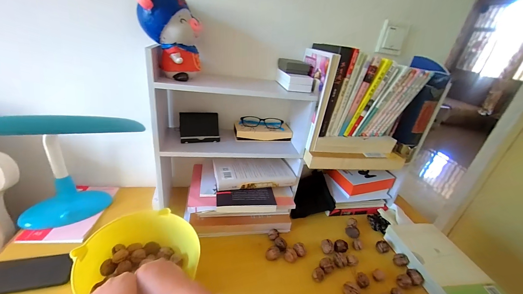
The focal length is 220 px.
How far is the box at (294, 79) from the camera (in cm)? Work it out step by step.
Opposite edges: (275, 78), (312, 86)
True size: about 9.8 cm
Size in pixels = sqrt((312 - 275)^2 + (86 - 78)^2) = 38 px
Distance from the camera = focal length * true size / size in pixels = 220 * 9.8 / 38 = 56.7 cm
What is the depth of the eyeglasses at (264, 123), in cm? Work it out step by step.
Opposite edges: (239, 120), (283, 124)
True size: about 13.1 cm
Size in pixels = sqrt((283 - 239)^2 + (124 - 120)^2) = 44 px
Distance from the camera = focal length * true size / size in pixels = 220 * 13.1 / 44 = 65.5 cm
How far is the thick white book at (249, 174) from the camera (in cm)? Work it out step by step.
Opposite edges: (214, 175), (292, 170)
True size: about 22.2 cm
Size in pixels = sqrt((292 - 214)^2 + (175 - 170)^2) = 78 px
Distance from the camera = focal length * true size / size in pixels = 220 * 22.2 / 78 = 62.6 cm
